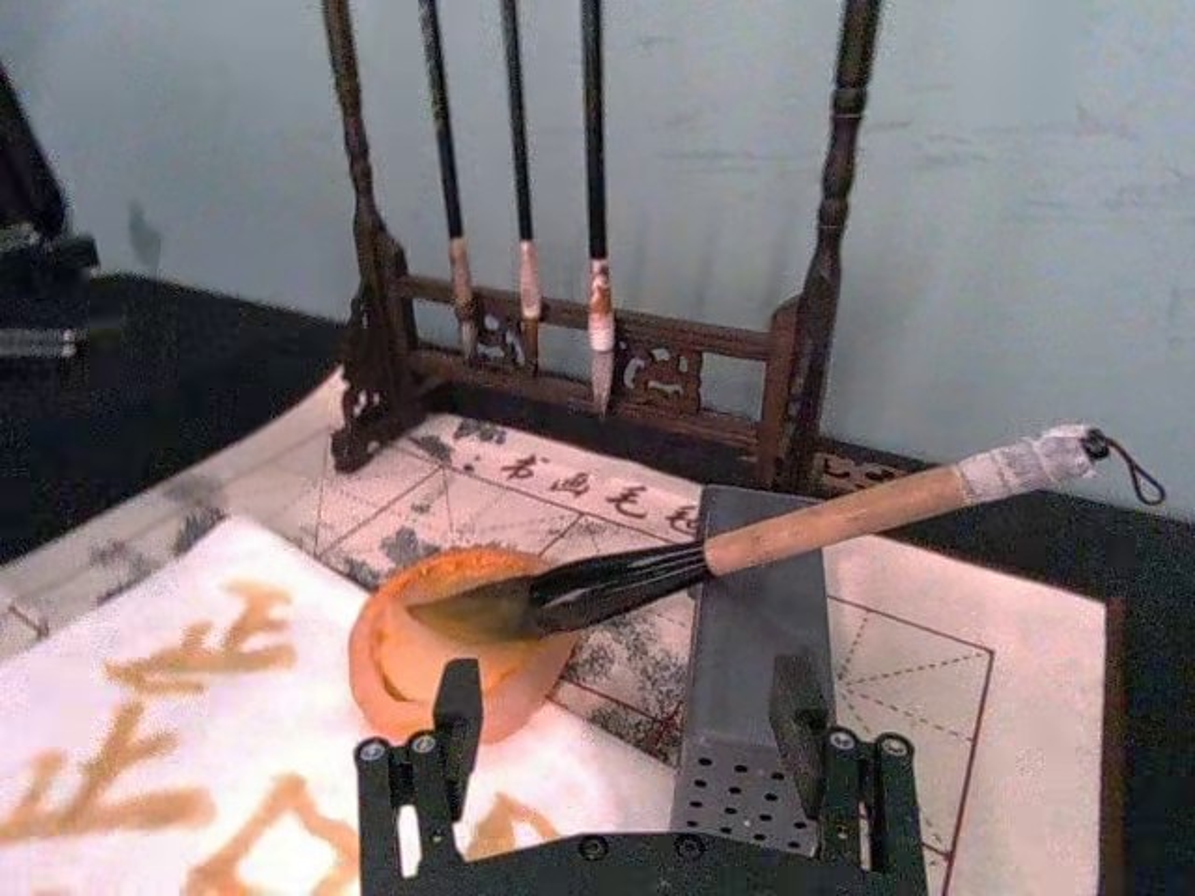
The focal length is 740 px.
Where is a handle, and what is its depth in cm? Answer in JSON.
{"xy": [1052, 458], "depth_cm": 19.2}
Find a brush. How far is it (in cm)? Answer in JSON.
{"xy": [574, 596], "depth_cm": 27.5}
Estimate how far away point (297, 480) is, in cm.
44.1
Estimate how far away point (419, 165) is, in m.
0.54
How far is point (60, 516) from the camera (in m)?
0.42
